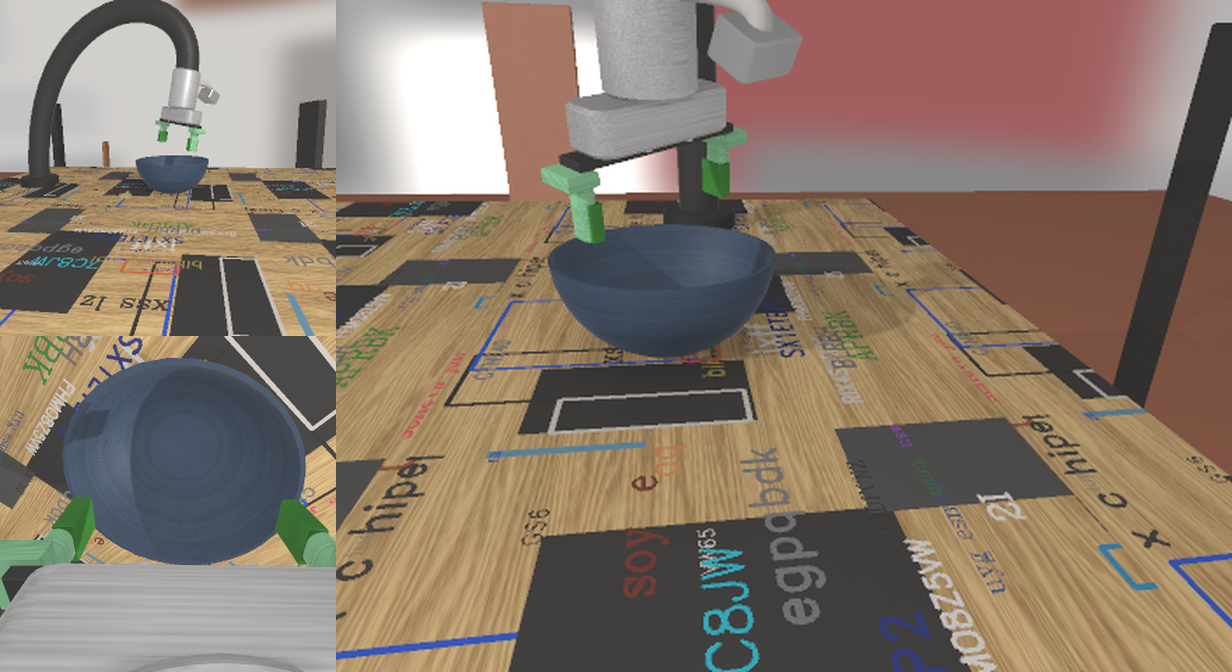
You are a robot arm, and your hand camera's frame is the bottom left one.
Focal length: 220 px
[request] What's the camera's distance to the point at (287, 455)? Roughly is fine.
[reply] 14 centimetres
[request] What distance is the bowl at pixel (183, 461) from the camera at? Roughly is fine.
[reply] 21 centimetres
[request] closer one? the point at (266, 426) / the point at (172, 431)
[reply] the point at (266, 426)
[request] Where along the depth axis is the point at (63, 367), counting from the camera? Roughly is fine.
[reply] 17 centimetres
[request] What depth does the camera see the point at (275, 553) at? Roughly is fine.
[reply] 28 centimetres
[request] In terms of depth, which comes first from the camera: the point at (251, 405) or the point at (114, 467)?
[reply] the point at (251, 405)
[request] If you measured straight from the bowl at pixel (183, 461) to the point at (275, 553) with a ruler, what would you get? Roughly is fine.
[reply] 16 centimetres
